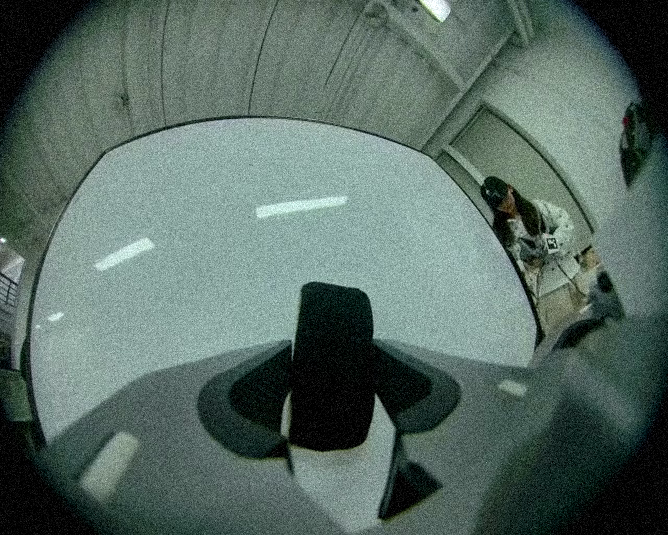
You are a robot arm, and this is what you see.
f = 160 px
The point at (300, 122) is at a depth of 28.7 centimeters.
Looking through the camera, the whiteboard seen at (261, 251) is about 12.9 centimeters away.
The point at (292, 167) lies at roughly 19.8 centimeters from the camera.
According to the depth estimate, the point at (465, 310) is 18.0 centimeters from the camera.
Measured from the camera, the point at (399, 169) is 31.5 centimeters away.
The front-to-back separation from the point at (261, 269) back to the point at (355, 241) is 4.7 centimeters.
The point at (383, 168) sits 28.7 centimeters from the camera.
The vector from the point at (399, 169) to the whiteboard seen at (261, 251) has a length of 35.3 centimeters.
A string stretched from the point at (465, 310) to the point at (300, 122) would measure 48.9 centimeters.
